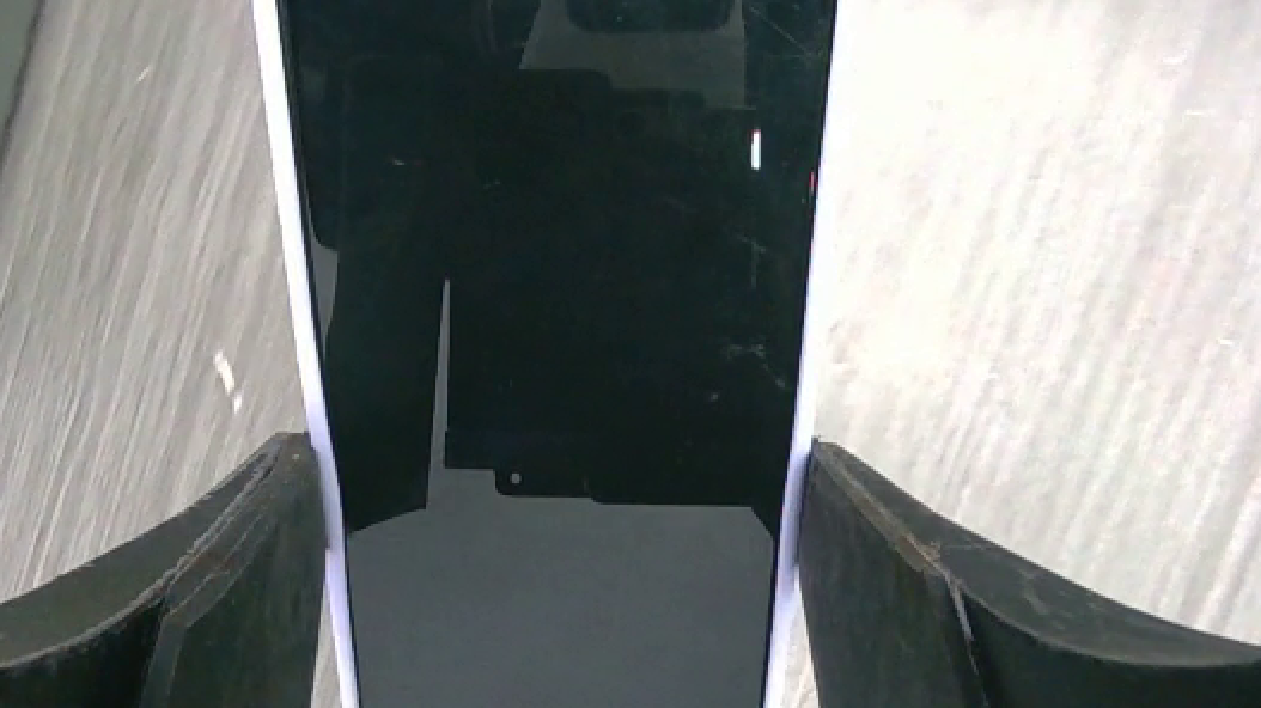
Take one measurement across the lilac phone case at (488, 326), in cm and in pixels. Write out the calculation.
Physical size ≈ 7.3 cm
Edges: (293, 326), (814, 326)
Size in pixels = 814 − 293 = 521 px
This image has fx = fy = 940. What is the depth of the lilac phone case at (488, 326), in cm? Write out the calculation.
Depth = focal length × physical size / size in pixels = 940 × 7.3 / 521 = 13.2 cm
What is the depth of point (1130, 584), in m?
0.313
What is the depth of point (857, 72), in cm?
30.9
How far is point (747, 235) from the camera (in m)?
0.125
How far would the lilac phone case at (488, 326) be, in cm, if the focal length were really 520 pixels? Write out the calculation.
Depth = focal length × physical size / size in pixels = 520 × 7.3 / 521 = 7.3 cm
